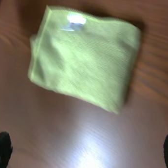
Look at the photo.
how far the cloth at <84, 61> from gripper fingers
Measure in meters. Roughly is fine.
0.15
